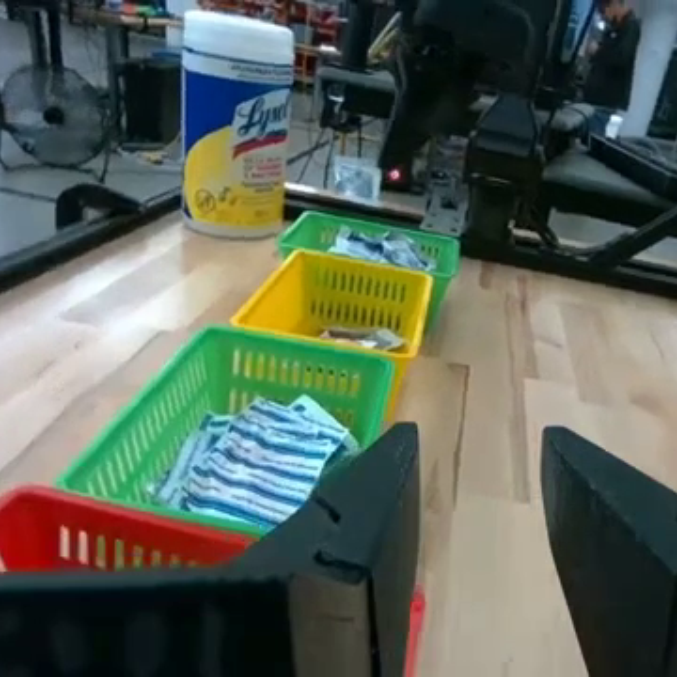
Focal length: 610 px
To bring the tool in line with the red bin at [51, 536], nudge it left.
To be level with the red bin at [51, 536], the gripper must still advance 93 millimeters.
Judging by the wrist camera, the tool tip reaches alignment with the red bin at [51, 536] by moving down.
